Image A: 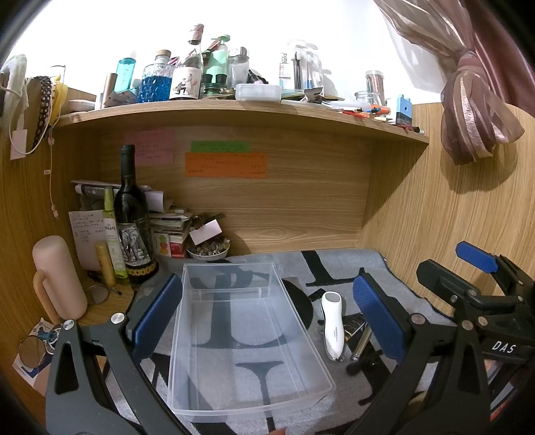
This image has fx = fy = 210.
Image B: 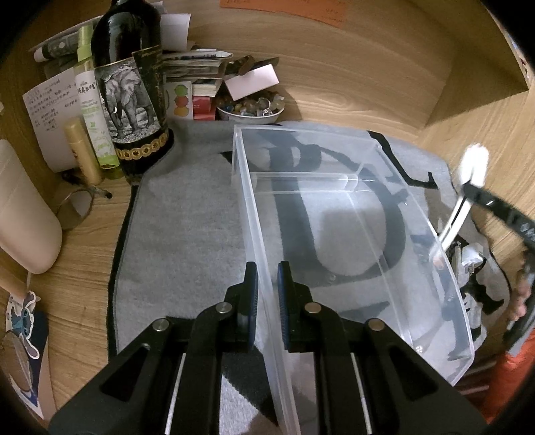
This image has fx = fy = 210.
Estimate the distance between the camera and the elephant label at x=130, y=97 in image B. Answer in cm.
12.7
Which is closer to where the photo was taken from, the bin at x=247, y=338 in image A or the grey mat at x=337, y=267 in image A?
bin
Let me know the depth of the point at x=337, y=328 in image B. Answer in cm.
6.5
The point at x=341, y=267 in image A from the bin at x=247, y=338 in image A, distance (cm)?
31.3
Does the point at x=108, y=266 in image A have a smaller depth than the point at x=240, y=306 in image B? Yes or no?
No
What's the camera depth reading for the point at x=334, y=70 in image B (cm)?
29.5
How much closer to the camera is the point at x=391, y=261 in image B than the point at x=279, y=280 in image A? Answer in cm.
13.6
